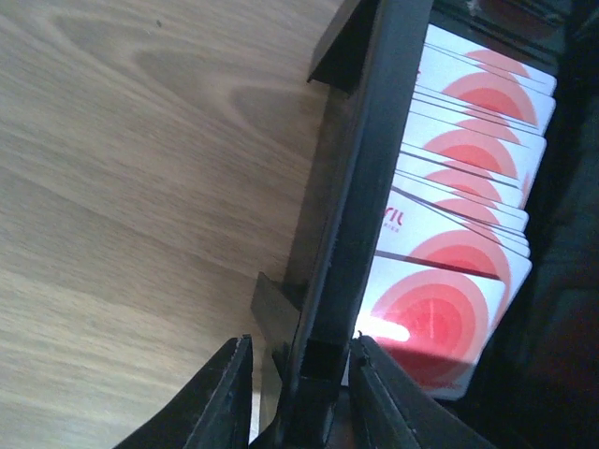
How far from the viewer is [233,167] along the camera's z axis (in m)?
0.14

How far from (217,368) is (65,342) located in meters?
0.09

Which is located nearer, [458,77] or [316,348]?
[316,348]

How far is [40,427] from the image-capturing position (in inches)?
4.96

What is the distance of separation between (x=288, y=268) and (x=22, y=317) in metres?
0.09

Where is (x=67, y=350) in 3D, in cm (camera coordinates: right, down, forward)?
(-8.1, 4.3, 12.8)

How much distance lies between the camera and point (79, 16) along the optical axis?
0.13 meters

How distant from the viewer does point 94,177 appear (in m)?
0.13

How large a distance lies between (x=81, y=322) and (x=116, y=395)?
2.9cm

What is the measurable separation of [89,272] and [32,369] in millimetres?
38

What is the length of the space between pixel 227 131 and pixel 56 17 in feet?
0.23

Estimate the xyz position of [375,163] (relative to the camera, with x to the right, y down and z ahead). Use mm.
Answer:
(16, -14, 76)

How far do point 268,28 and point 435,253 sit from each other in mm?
108

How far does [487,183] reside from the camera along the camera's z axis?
13.6 cm

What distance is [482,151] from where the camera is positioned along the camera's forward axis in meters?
0.14

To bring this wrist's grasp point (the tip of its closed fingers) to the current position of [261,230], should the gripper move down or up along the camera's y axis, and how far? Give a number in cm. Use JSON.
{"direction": "up", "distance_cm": 3.3}

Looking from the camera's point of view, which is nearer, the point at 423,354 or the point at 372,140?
the point at 372,140

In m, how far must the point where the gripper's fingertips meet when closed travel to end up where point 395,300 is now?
0.05

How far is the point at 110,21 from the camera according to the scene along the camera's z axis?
0.13 meters

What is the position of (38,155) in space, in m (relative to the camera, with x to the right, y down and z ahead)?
(-0.090, -0.025, 0.126)

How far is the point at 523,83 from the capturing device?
139 millimetres

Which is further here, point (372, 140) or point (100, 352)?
point (100, 352)

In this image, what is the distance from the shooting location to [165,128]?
0.444 ft

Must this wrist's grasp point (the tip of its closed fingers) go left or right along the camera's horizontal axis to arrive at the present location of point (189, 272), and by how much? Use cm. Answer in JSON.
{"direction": "left", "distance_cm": 4.1}

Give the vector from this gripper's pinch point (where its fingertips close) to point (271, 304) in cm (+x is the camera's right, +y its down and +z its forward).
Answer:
(-0.9, -1.0, 2.0)
